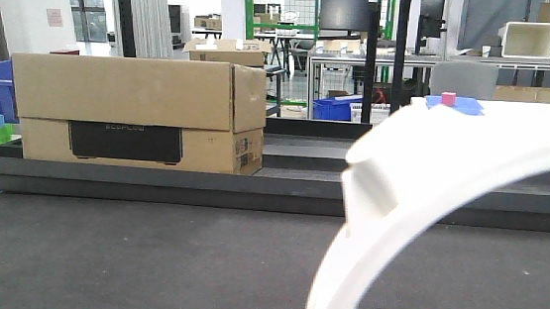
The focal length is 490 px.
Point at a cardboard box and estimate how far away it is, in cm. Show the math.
Pixel: (184, 115)
Edges: (134, 165), (141, 59)
Span in pixels = sqrt((141 - 134)**2 + (165 - 59)**2) = 106 px
Actual span ~ 22.3 cm
Distance = focal length * actual span / span in pixels = 490 * 22.3 / 106 = 103.1 cm
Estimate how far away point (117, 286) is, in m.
0.753
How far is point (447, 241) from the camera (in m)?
0.897
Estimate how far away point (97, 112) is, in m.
1.014
